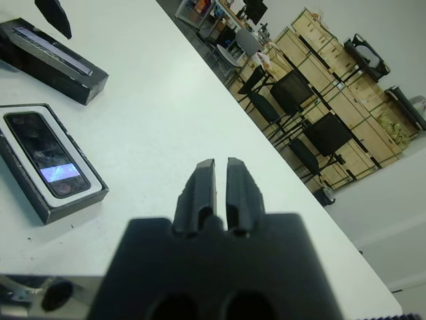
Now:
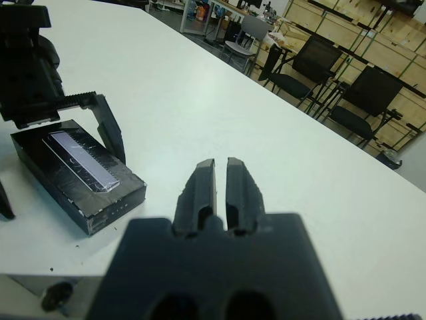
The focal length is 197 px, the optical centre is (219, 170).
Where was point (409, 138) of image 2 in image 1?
[345, 182]
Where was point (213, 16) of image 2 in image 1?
[212, 14]
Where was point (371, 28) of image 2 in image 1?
[342, 81]
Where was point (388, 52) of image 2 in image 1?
[349, 105]
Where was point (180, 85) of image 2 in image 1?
[166, 83]
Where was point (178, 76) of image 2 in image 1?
[166, 73]
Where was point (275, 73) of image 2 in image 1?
[254, 92]
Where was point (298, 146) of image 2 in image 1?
[258, 173]
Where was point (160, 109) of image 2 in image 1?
[142, 104]
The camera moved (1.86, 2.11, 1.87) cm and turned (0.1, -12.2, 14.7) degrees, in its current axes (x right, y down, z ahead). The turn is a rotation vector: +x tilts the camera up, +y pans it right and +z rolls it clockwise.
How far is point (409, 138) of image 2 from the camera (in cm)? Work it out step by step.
Same point in image 1: (345, 182)
Lens distortion: small
With the camera's turn undone = (345, 182) rotated by (-0.1, 12.2, -14.7) degrees = (413, 140)
Shift in x = 413 - 409 = 4 px, too small to triangulate
Estimated depth ≈ 210.4 cm
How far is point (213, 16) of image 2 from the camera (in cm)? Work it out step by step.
Same point in image 1: (212, 14)
Lens distortion: small
With the camera's turn undone = (212, 14) rotated by (-0.1, 12.2, -14.7) degrees = (214, 17)
Shift in x = 214 - 213 = 1 px, too small to triangulate
Estimated depth ≈ 391.5 cm
